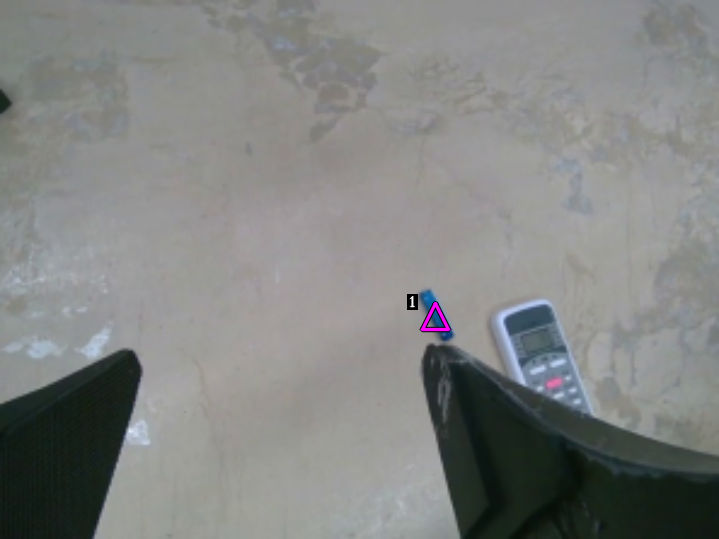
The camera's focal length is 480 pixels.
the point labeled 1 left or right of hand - right
